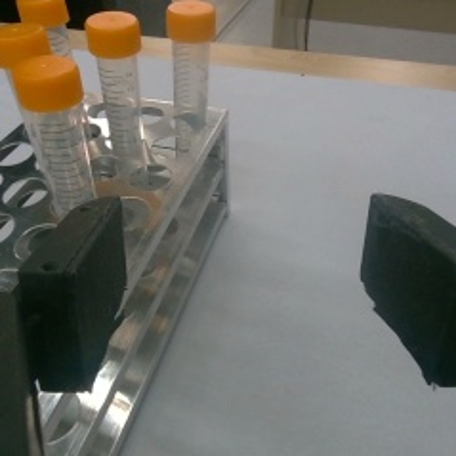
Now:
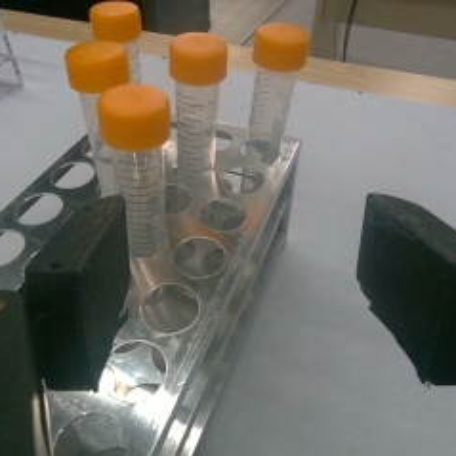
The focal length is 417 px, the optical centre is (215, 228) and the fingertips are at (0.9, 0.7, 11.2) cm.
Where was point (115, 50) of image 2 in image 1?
[35, 29]
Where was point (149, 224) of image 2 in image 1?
[74, 184]
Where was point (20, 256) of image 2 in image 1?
out of view
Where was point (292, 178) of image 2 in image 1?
[224, 145]
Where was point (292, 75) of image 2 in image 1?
[206, 46]
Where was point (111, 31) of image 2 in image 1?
[37, 16]
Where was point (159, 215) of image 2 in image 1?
[84, 176]
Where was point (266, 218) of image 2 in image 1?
[191, 179]
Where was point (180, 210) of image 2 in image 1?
[110, 176]
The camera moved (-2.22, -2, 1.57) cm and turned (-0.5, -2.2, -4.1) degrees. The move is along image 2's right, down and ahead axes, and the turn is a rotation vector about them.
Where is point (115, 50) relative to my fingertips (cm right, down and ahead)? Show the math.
In image 1: (35, 29)
Lens distortion: small
Corrected for the turn = (35, 29) rotated by (0.5, 2.2, 4.1) degrees = (68, 16)
Parallax in x = 68 - 115 = -47 px
Pixels from centre = 68 - 215 = -147 px
Depth = (focal length * move right - pixels from centre * move ahead) / parallax = (417 * (-2.22) - (-147) * 1.57) / (-47) = (-925.74 - (-230.79)) / (-47) = -694.95 / (-47) = 14.8 cm
Right of the camera = (x - centre x) * depth / focal length = (115 - 215) * 14.8 / 417 = -3.5 cm
Down from the camera = (y - centre y) * depth / focal length = (50 - 228) * 14.8 / 417 = -6.3 cm
From the fingertips = (right, down, depth) - fingertips = (-3.5, -6.3, 14.8) - (0.9, 0.7, 11.2) = (-4.4, -7.0, 3.6) cm
Would the fingertips close on that exact spot? no
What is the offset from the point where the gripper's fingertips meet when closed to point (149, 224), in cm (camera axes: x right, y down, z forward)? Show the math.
In image 1: (74, 184)
Lens distortion: small
Corrected for the turn = (74, 184) rotated by (0.5, 2.2, 4.1) degrees = (95, 172)
Parallax in x = 95 - 149 = -54 px
Pixels from centre = 95 - 215 = -120 px
Depth = (focal length * move right - pixels from centre * move ahead) / parallax = (417 * (-2.22) - (-120) * 1.57) / (-54) = (-925.74 - (-188.4)) / (-54) = -737.34 / (-54) = 13.7 cm
Right of the camera = (x - centre x) * depth / focal length = (149 - 215) * 13.7 / 417 = -2.2 cm
Down from the camera = (y - centre y) * depth / focal length = (224 - 228) * 13.7 / 417 = -0.1 cm
From the fingertips = (right, down, depth) - fingertips = (-2.2, -0.1, 13.7) - (0.9, 0.7, 11.2) = (-3.1, -0.8, 2.5) cm
Would the fingertips close on that exact spot? no
